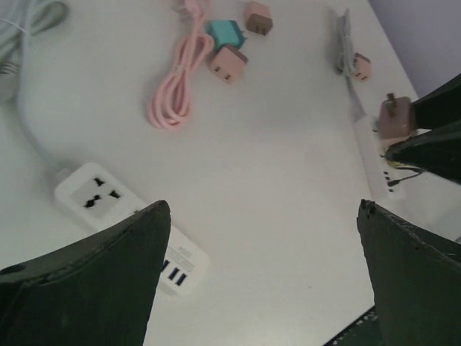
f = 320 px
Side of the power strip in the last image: right.
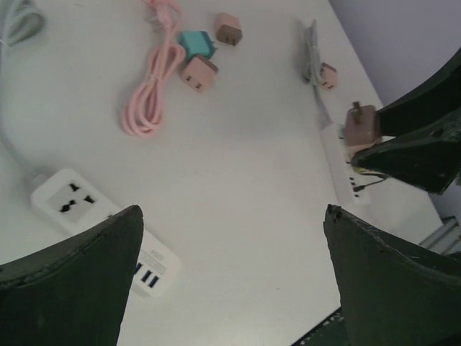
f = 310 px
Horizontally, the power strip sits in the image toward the right.
